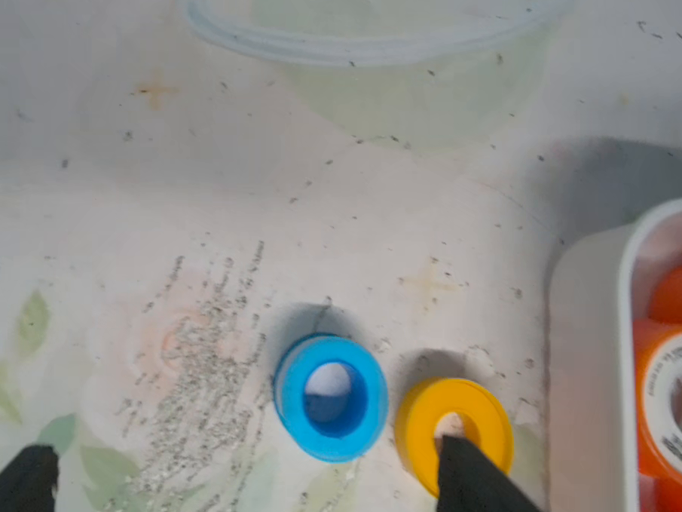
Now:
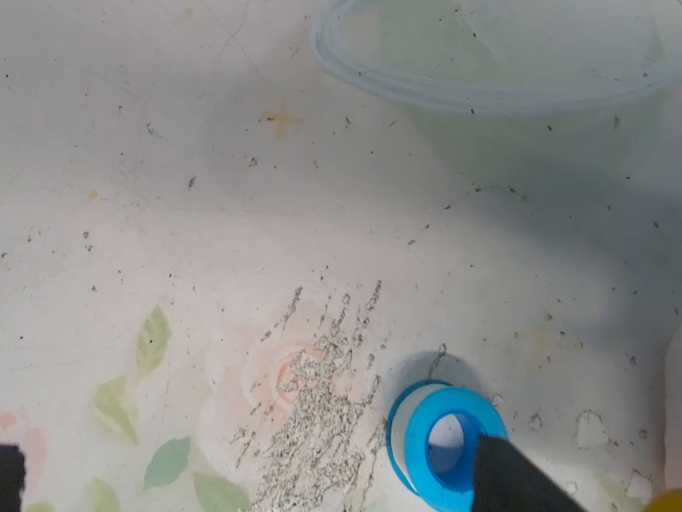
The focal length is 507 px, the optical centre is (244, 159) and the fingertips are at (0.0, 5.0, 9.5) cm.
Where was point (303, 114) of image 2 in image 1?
[177, 83]
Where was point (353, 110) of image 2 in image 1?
[229, 74]
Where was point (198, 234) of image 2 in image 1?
[74, 213]
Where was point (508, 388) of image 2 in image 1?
[394, 333]
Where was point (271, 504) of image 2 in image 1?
[160, 468]
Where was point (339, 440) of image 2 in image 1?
[226, 400]
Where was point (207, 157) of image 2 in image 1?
[80, 136]
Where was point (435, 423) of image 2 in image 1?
[312, 373]
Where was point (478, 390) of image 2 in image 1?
[362, 338]
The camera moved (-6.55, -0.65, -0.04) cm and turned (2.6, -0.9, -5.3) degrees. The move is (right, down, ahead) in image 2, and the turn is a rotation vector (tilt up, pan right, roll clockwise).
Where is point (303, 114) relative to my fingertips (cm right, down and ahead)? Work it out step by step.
Same point in image 1: (177, 83)
Lens distortion: small
With the camera's turn undone = (177, 83) rotated by (-2.6, 0.9, 5.3) degrees = (192, 101)
Shift in x = 192 - 303 = -111 px
Pixels from centre = 192 - 244 = -52 px
Depth = (focal length · move right - pixels from centre · move ahead) / shift = (507 · (-6.55) - (-52) · (-0.04)) / (-111) = (-3320.85 - 2.08) / (-111) = -3322.93 / (-111) = 29.9 cm
Right of the camera ≈ 3.5 cm
Down from the camera ≈ -2.5 cm
Offset = (right, down, depth) - fingertips = (3.5, -2.5, 29.9) - (0.0, 5.0, 9.5) = (3.5, -7.5, 20.4) cm
Between the fingers? no
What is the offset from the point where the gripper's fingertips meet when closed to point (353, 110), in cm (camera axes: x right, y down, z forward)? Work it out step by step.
Same point in image 1: (229, 74)
Lens distortion: small
With the camera's turn undone = (229, 74) rotated by (-2.6, 0.9, 5.3) degrees = (244, 97)
Shift in x = 244 - 353 = -109 px
Pixels from centre = 244 - 244 = 0 px
Depth = (focal length · move right - pixels from centre · move ahead) / shift = (507 · (-6.55) - 0 · (-0.04)) / (-109) = (-3320.85 - 0) / (-109) = -3320.85 / (-109) = 30.5 cm
Right of the camera ≈ 6.5 cm
Down from the camera ≈ -2.8 cm
Offset = (right, down, depth) - fingertips = (6.5, -2.8, 30.5) - (0.0, 5.0, 9.5) = (6.5, -7.8, 21.0) cm
Between the fingers? no
